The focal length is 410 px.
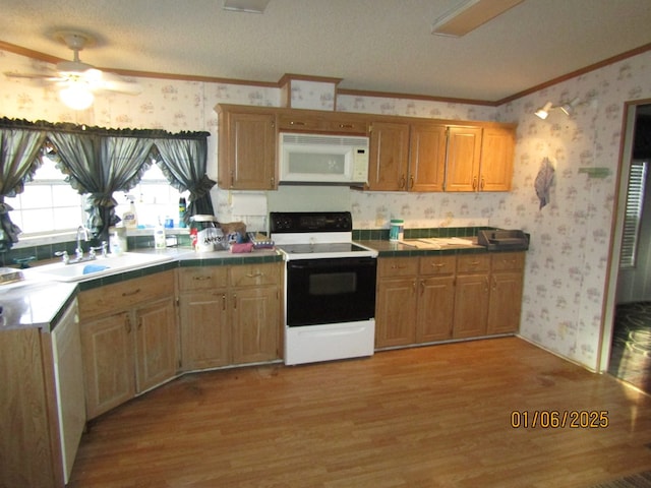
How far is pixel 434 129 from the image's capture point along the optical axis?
387cm

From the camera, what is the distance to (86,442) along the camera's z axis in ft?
7.73

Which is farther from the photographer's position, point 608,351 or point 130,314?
point 608,351

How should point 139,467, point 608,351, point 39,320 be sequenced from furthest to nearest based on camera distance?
point 608,351
point 139,467
point 39,320

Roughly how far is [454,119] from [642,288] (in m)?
3.42

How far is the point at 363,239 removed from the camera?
164 inches

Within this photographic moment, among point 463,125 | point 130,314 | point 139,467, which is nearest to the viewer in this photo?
point 139,467

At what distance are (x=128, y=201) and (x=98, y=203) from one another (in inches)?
9.5

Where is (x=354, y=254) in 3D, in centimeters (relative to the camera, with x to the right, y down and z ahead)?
(24, 9, 340)

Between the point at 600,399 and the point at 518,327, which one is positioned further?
the point at 518,327

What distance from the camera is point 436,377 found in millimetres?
3234

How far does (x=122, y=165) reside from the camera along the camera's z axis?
3.32 meters

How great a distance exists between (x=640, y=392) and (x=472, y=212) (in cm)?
216

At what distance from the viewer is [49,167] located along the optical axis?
3111 mm

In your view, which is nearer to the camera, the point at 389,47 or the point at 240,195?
the point at 389,47

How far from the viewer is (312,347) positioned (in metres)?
3.36

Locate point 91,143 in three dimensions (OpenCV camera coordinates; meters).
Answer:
(-1.80, -0.77, 3.17)

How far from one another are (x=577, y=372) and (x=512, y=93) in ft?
8.67

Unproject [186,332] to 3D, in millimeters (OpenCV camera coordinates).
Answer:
(-1055, 676, 3131)

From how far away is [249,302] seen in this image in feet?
10.6

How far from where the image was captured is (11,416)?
1.81 metres

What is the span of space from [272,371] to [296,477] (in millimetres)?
1199

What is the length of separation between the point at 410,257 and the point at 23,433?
286cm
